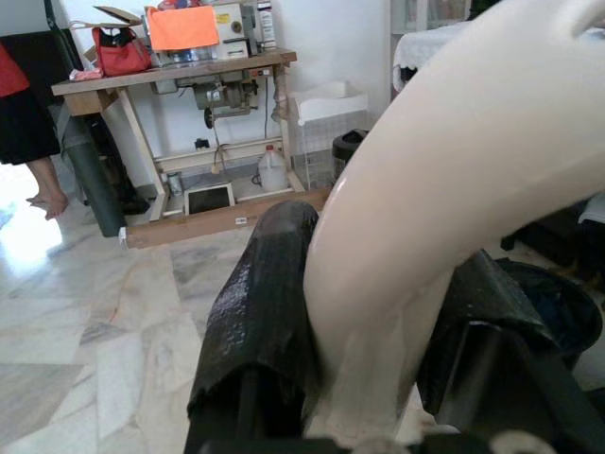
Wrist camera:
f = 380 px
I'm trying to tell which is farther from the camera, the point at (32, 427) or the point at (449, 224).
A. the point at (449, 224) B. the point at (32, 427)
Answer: B
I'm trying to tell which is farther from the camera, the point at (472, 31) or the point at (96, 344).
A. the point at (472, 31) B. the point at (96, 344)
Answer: B
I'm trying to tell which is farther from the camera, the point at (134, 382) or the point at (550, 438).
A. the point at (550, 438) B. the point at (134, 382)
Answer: B
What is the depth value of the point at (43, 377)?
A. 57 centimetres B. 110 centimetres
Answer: B
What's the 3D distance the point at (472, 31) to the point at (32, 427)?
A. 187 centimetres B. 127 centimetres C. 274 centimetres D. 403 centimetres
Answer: B
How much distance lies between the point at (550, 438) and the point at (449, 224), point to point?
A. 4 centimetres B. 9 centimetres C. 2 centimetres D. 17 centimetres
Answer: A
